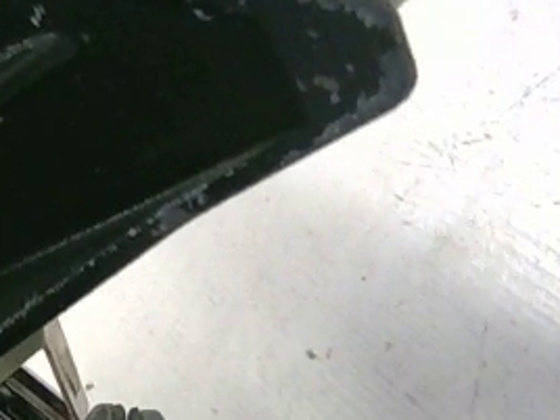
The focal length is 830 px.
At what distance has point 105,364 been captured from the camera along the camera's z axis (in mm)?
307

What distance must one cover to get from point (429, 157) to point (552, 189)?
0.124 feet

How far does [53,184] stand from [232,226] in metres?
0.206

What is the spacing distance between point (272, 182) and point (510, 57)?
0.082 meters

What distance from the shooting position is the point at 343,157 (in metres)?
0.278

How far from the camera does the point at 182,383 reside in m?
0.285

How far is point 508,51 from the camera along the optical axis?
25.9 centimetres

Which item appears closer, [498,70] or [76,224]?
[76,224]

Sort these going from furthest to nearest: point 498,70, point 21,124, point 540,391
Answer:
point 498,70 → point 540,391 → point 21,124

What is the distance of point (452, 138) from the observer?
259 mm

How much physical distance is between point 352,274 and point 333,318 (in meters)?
0.015

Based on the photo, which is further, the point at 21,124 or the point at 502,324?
the point at 502,324

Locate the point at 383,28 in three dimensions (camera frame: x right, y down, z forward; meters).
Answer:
(0.010, -0.017, 0.086)

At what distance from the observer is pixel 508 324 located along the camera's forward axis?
9.16 inches

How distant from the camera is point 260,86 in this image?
3.40 inches

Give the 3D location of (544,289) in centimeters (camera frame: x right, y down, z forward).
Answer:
(6.9, 2.2, 23.1)

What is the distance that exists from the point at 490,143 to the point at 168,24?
18.5 cm

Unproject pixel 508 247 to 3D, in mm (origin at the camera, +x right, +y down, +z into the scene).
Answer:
(62, 11, 240)

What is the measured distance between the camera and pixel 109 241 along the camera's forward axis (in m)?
0.089

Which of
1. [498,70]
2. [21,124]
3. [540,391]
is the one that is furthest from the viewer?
[498,70]

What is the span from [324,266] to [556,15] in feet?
0.313

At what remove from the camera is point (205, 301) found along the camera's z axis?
0.950ft
